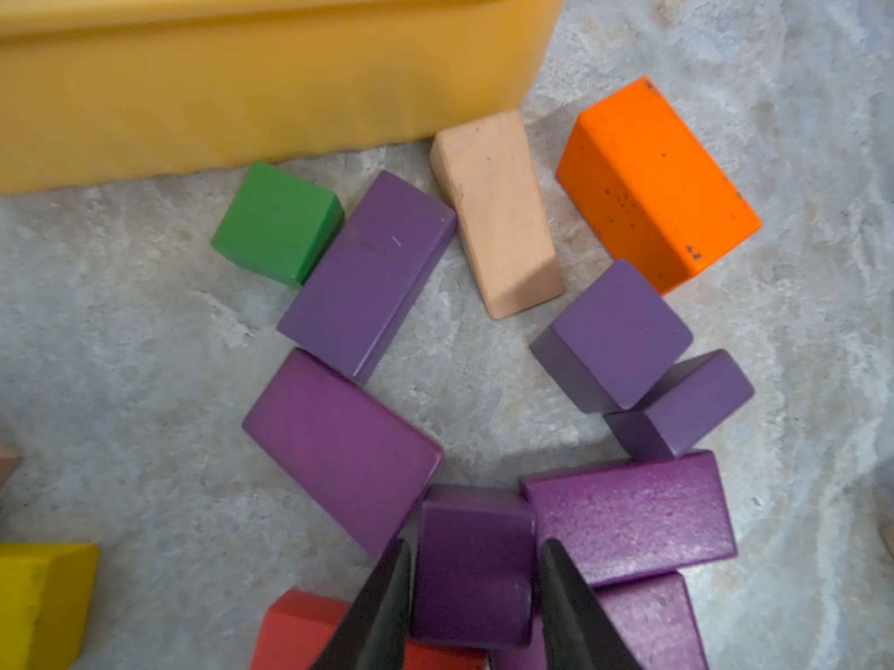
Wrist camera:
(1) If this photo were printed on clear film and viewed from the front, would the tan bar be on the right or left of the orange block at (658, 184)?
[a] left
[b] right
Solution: [a] left
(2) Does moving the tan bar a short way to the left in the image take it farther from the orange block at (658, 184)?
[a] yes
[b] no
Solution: [a] yes
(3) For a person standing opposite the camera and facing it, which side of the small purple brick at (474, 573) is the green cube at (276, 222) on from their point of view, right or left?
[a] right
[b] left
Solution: [a] right
